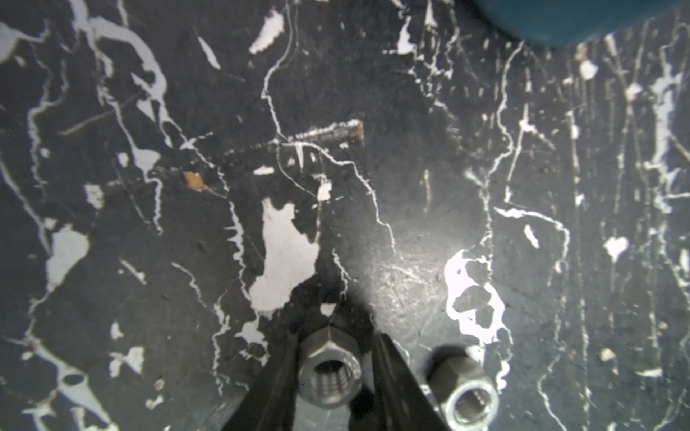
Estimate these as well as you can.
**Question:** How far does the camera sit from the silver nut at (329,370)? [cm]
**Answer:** Approx. 9.0 cm.

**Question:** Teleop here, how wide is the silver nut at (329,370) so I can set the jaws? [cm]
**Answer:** Approx. 2.2 cm.

